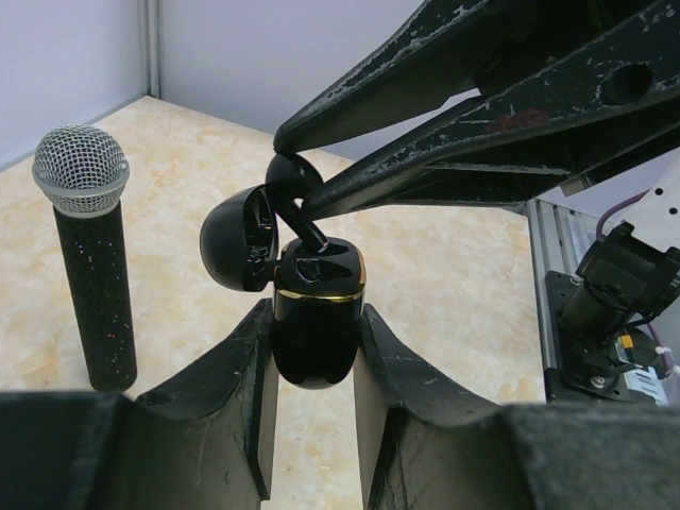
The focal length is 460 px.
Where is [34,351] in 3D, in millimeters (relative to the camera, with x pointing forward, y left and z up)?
(390, 272, -85)

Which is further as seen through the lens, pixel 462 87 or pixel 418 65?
pixel 462 87

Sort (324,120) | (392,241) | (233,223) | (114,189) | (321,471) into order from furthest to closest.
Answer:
(392,241) > (321,471) > (114,189) > (324,120) > (233,223)

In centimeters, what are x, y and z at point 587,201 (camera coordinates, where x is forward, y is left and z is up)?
(80.4, -42.0, 9.2)

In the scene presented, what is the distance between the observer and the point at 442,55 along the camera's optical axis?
11.9 centimetres

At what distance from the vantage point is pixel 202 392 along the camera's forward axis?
7.5 centimetres

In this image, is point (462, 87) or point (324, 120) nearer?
point (324, 120)

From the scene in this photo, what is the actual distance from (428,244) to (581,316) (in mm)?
207

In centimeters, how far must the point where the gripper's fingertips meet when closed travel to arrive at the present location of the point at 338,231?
48.2

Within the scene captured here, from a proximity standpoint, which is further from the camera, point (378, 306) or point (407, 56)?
point (378, 306)

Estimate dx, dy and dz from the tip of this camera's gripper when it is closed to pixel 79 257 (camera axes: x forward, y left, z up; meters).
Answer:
(0.133, 0.158, 0.018)

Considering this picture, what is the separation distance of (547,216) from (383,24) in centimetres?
41.0

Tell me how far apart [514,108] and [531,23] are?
41mm

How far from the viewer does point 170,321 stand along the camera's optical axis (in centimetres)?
44.8

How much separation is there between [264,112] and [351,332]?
2.644 feet

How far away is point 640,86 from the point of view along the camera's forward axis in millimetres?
97

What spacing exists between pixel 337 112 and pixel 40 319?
1.368 ft

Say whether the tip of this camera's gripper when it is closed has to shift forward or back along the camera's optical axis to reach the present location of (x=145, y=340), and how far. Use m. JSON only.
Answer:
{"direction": "forward", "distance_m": 0.277}

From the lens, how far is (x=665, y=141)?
0.129m

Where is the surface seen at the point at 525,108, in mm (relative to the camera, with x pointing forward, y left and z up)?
(103, -41, 32)

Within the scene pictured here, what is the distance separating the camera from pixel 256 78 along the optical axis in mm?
815

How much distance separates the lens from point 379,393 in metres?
0.080

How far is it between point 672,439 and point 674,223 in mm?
507

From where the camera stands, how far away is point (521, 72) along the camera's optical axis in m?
0.144

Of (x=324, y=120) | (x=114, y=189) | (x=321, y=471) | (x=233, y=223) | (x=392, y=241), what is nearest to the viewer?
(x=233, y=223)

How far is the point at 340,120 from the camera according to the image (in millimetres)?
128

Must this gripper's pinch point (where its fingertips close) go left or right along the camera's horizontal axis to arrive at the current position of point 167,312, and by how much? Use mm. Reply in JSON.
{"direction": "left", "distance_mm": 167}
